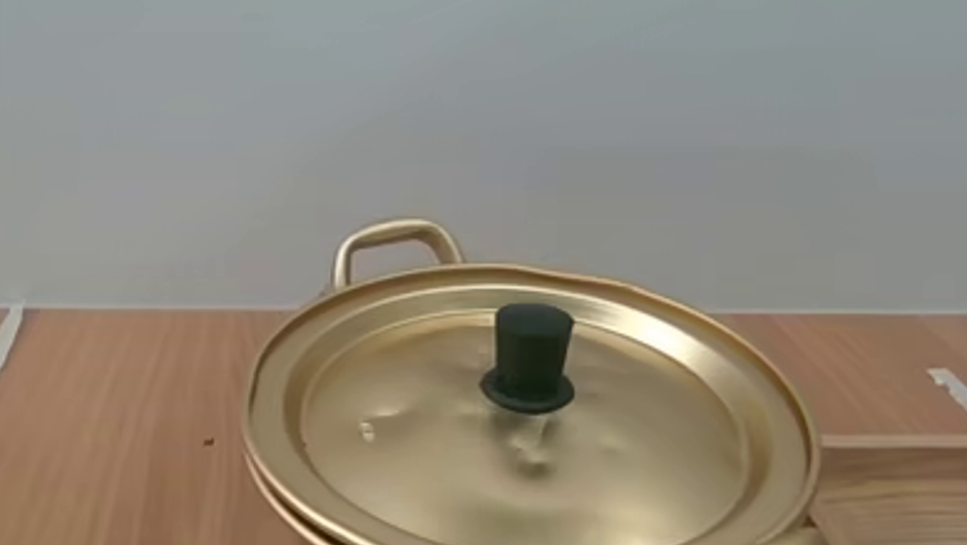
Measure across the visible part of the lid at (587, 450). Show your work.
Real span ≈ 16.6 cm
Opposite edges: (263, 349), (799, 516)
Apparent span = √((799 - 263)² + (516 - 349)²) = 561 px
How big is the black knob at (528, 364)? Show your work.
Real span ≈ 3.2 cm
Opposite edges: (528, 304), (528, 414)
Apparent span = 414 - 304 = 110 px
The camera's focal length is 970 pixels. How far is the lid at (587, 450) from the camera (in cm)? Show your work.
Depth = focal length × real span / apparent span = 970 × 16.6 / 561 = 28.7 cm
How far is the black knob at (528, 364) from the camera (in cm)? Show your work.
Depth = focal length × real span / apparent span = 970 × 3.2 / 110 = 28.2 cm
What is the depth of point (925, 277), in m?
0.509
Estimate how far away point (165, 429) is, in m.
0.399
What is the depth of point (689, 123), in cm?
45.7
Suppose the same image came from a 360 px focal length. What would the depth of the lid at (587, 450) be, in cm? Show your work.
Depth = focal length × real span / apparent span = 360 × 16.6 / 561 = 10.7 cm
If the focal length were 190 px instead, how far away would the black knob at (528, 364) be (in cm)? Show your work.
Depth = focal length × real span / apparent span = 190 × 3.2 / 110 = 5.5 cm
